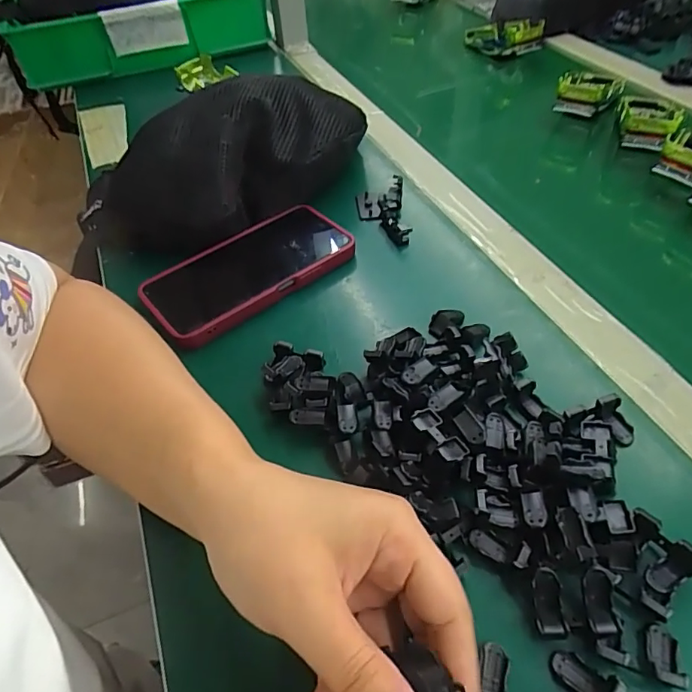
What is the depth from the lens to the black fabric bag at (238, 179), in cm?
45.2
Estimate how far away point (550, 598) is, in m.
0.229
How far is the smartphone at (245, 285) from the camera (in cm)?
41.2
